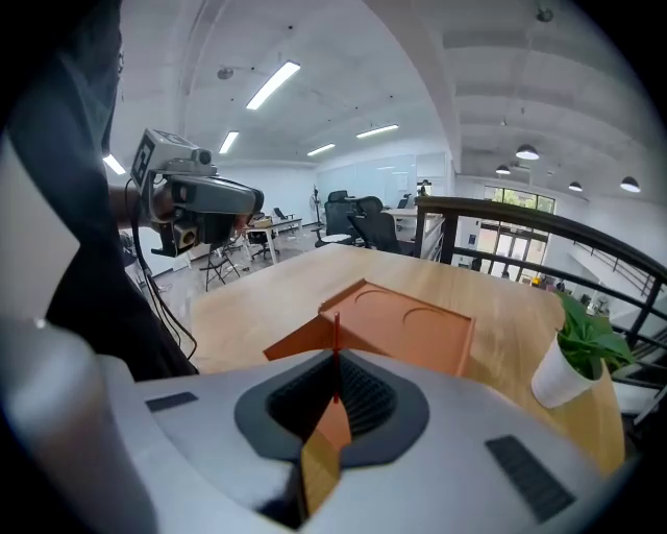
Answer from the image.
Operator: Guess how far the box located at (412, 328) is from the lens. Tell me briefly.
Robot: Somewhere near 0.24m.
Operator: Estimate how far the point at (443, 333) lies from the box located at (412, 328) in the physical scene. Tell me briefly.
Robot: Approximately 0.05m.
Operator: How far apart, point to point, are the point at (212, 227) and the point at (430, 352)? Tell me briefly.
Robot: Approximately 0.35m.
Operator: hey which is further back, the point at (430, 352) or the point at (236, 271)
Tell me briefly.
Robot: The point at (236, 271) is further.
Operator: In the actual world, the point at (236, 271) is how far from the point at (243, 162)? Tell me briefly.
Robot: ~4.19m
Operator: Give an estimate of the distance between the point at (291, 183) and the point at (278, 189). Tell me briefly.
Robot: About 0.59m, straight-line.
